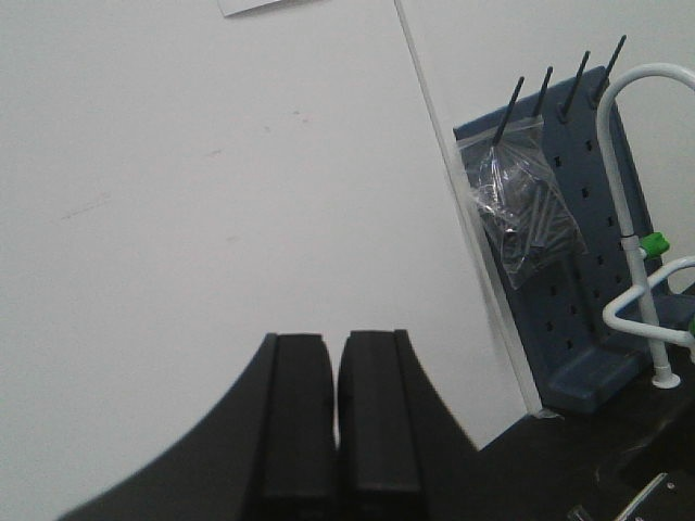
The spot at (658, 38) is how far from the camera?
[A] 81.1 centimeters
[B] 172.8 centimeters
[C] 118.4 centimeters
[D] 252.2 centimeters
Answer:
C
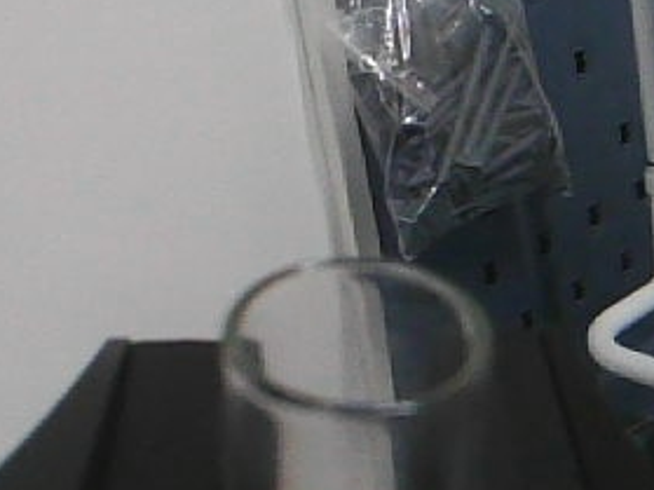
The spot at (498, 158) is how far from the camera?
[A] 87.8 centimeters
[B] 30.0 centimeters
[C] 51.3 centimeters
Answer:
A
